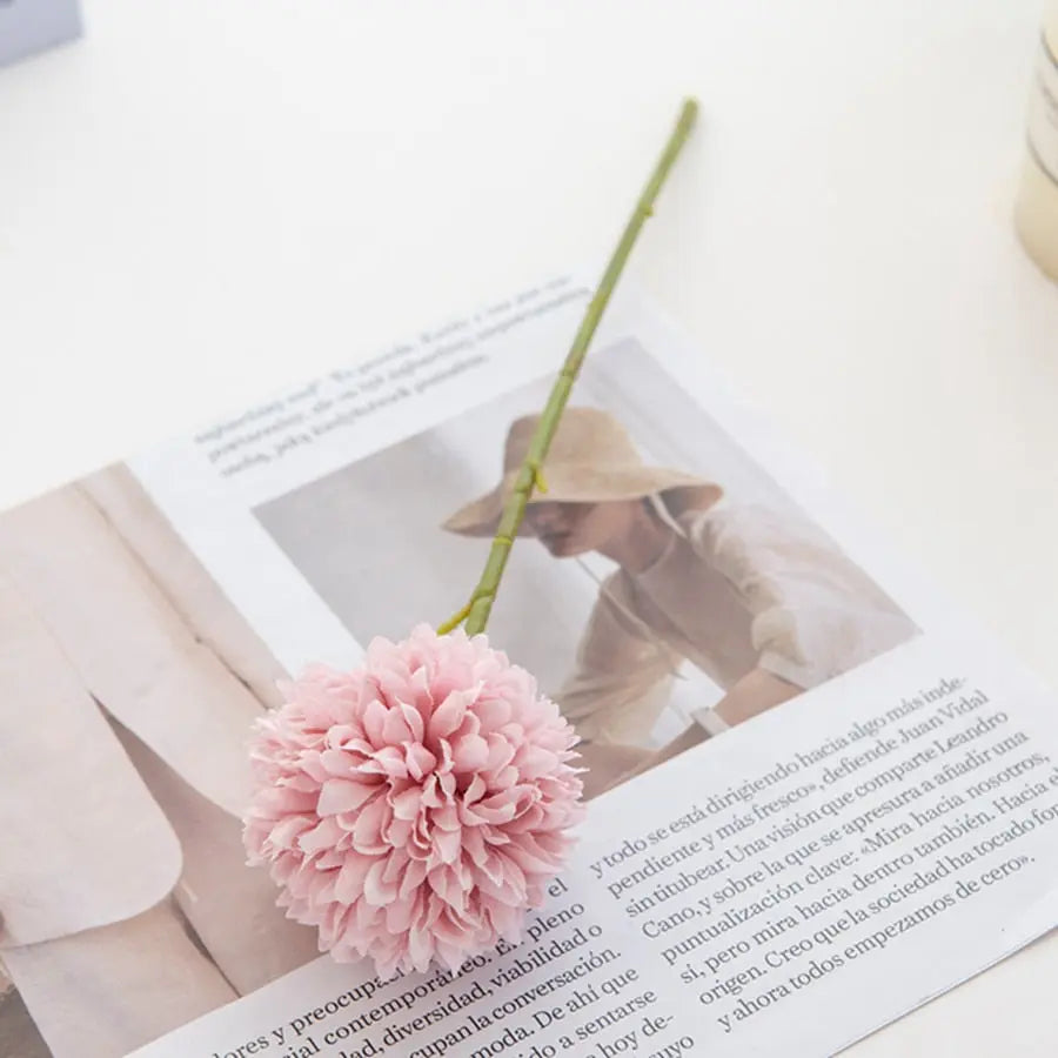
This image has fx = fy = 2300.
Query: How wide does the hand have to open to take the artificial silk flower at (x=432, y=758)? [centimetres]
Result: approximately 7.5 cm
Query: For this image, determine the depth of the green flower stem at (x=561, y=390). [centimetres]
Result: approximately 67.5 cm
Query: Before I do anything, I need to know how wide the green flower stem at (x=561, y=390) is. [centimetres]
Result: approximately 0.4 cm
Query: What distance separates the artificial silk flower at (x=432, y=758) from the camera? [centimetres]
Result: approximately 54.2 cm
